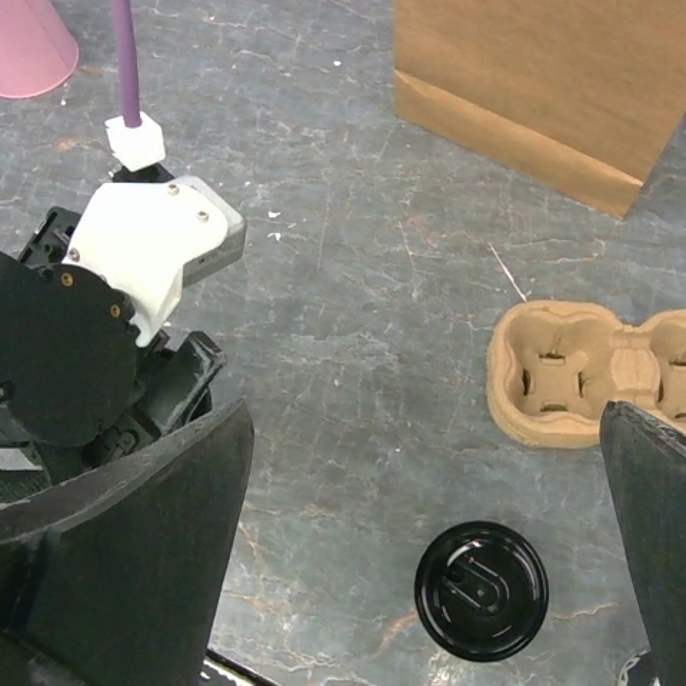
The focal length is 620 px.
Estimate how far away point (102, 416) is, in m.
0.20
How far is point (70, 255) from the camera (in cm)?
26.7
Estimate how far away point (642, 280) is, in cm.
58.4
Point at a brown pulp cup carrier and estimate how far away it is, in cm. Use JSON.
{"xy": [685, 365], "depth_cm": 50.8}
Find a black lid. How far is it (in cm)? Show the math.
Location: (482, 579)
Endpoints: (415, 591), (548, 591)
Apparent size = 548 - 415 = 133 px
Real size: about 8.9 cm
Distance = focal length * real size / apparent size = 620 * 8.9 / 133 = 41.5 cm
